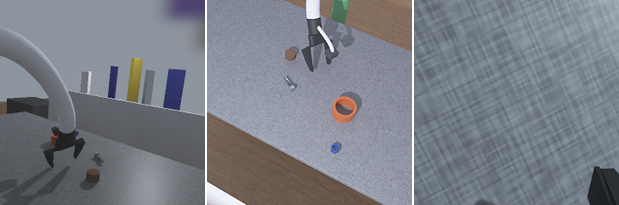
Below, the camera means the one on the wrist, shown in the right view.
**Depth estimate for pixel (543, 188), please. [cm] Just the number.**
13.9

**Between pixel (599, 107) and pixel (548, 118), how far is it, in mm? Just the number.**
25

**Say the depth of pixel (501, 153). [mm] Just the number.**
133

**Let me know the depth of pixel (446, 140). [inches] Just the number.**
4.9

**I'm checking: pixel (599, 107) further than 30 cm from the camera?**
no

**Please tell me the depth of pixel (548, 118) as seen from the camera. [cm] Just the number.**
13.8

